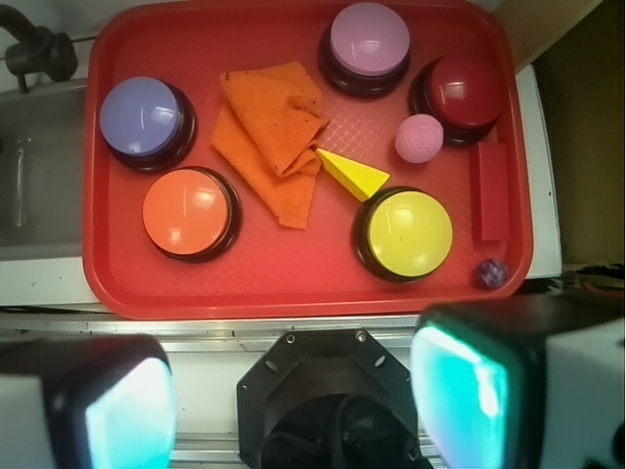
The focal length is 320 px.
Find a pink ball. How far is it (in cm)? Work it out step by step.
Pixel: (420, 137)
Edge pixels: (415, 163), (423, 114)
Size in the image = √((423 − 415)² + (163 − 114)²) = 50 px
Physical size ≈ 4.2 cm
Distance = focal length × physical size ÷ size in the image = 320 × 4.2 ÷ 50 = 26.9 cm
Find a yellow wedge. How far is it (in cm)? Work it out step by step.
Pixel: (352, 175)
Edge pixels: (344, 187), (354, 160)
Size in the image = √((354 − 344)² + (187 − 160)²) = 29 px
Physical size ≈ 2.5 cm
Distance = focal length × physical size ÷ size in the image = 320 × 2.5 ÷ 29 = 27.6 cm
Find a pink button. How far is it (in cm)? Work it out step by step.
Pixel: (369, 40)
Edge pixels: (330, 32), (409, 47)
Size in the image = √((409 − 330)² + (47 − 32)²) = 80 px
Physical size ≈ 6.9 cm
Distance = focal length × physical size ÷ size in the image = 320 × 6.9 ÷ 80 = 27.6 cm
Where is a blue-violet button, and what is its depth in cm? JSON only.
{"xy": [143, 117], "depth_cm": 26.8}
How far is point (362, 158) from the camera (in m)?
0.302
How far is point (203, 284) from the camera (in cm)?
29.9
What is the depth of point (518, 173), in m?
0.291
